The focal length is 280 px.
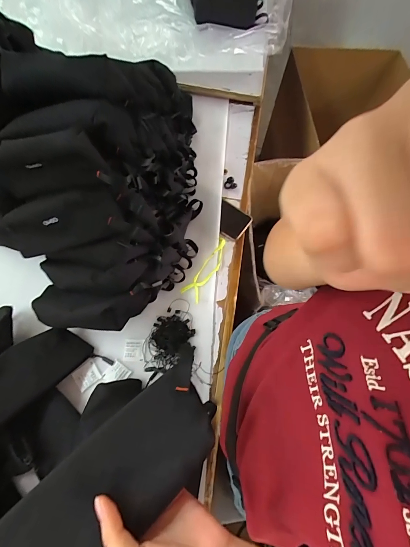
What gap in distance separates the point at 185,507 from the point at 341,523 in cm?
13.4

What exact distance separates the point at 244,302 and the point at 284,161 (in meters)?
0.489

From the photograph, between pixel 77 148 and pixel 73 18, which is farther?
pixel 73 18

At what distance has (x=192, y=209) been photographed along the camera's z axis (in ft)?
2.037

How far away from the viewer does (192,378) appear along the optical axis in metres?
0.515

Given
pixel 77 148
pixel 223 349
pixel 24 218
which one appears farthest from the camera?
pixel 223 349

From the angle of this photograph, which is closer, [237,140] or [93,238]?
[93,238]

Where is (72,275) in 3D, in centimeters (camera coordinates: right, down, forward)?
(-22.2, 0.3, 46.8)

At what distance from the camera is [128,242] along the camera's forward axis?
46.3 cm

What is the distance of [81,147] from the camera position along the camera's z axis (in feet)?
1.199

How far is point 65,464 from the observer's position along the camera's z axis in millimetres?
234

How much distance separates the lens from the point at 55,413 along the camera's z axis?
0.452 metres

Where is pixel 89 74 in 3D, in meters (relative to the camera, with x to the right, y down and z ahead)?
(-0.154, -0.265, 0.373)

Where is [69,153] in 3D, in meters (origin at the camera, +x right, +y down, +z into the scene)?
(-0.180, -0.158, 0.369)

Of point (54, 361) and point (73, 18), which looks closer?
point (54, 361)

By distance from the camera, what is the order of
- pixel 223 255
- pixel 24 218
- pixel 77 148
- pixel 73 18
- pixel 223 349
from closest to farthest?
pixel 77 148
pixel 24 218
pixel 223 349
pixel 223 255
pixel 73 18

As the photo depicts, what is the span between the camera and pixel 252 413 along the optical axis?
31.8cm

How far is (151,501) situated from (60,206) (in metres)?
0.378

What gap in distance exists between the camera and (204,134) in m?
0.701

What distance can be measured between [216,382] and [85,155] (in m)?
0.430

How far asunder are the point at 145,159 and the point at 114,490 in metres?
0.390

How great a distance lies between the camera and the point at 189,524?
240 mm

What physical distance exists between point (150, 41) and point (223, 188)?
407 mm
